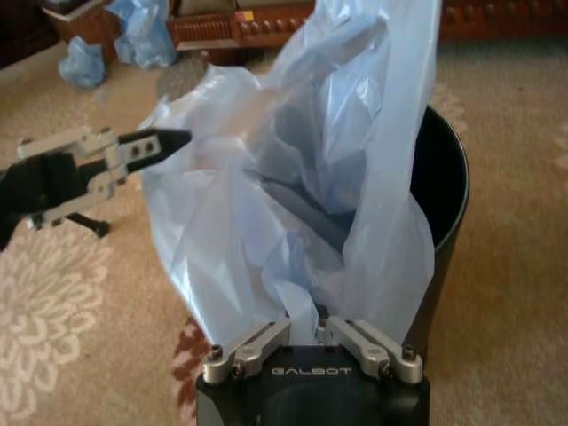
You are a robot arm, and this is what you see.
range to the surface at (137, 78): 114 cm
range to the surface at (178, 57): 116 cm
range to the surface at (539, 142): 58 cm
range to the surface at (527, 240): 48 cm
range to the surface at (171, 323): 53 cm
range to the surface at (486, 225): 51 cm
